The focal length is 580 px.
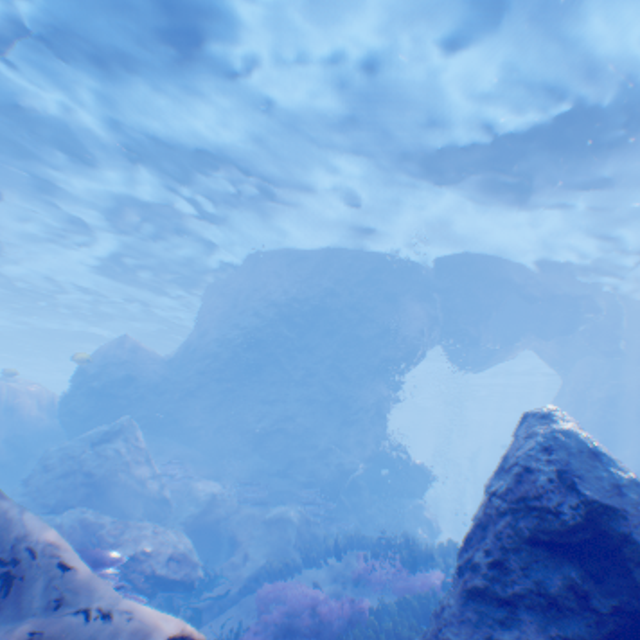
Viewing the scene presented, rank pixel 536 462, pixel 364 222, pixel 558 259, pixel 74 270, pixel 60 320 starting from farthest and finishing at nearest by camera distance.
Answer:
1. pixel 60 320
2. pixel 74 270
3. pixel 558 259
4. pixel 364 222
5. pixel 536 462

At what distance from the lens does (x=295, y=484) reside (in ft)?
67.7

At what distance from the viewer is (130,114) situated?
1579cm

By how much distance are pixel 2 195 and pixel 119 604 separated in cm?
1993

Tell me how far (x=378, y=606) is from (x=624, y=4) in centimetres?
1261

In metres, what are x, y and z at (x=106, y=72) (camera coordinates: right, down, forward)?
(-4.99, -5.74, 14.27)

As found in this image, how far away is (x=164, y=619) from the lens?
207 inches

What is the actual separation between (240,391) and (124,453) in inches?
265

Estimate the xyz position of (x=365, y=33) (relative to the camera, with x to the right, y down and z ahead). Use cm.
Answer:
(96, -579, 1226)

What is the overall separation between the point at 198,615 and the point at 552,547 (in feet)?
33.2

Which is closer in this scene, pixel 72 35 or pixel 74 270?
pixel 72 35

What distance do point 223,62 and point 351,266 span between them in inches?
430

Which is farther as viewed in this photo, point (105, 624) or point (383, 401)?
point (383, 401)

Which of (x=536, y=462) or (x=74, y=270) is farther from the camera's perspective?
(x=74, y=270)

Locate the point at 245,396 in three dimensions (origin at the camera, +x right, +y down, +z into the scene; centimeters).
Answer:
(-285, 304, 2211)

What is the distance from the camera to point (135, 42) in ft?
43.3

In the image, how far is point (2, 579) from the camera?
5326 mm

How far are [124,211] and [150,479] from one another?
10281 mm

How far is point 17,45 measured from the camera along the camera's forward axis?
13666mm

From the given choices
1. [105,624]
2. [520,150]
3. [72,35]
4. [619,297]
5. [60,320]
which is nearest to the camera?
[105,624]

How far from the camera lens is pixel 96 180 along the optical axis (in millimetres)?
19590

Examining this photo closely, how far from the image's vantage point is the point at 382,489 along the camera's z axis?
23.4 m

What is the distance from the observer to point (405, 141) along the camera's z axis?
51.8 ft
